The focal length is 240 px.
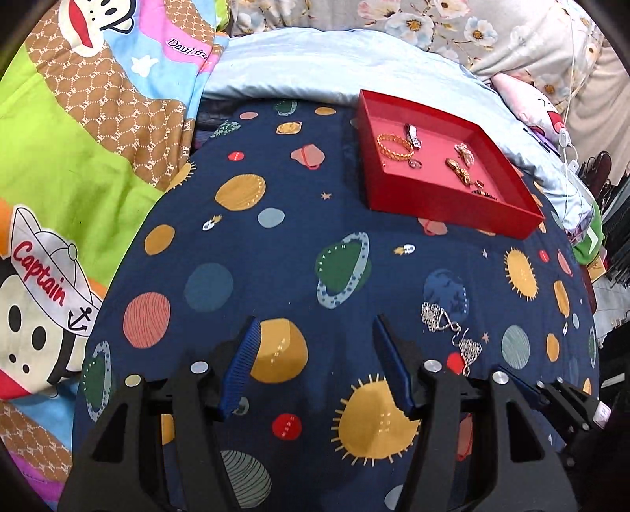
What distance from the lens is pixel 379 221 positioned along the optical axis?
23.0cm

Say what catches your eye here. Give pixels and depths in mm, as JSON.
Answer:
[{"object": "blue planet-print sheet", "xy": [276, 252], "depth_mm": 202}]

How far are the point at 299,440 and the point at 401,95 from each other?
52.4cm

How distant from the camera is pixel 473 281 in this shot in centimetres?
20.5

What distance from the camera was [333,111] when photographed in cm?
35.9

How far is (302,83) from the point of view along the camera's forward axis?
34.0 cm

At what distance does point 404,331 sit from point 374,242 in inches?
3.32

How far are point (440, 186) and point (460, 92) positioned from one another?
675 millimetres

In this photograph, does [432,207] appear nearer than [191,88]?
Yes

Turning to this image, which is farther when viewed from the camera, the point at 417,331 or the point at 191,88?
the point at 191,88

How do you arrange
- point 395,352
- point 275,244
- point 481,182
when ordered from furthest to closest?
point 481,182 > point 275,244 > point 395,352

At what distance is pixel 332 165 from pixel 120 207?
0.270m

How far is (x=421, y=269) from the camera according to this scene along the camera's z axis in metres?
0.206

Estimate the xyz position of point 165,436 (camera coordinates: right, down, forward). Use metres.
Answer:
(-0.106, 0.128, 0.111)

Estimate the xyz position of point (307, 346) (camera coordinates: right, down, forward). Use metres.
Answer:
(-0.006, 0.064, 0.163)

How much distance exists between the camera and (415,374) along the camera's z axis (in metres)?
0.073

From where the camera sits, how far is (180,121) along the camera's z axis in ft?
0.916

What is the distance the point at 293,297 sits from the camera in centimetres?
18.2
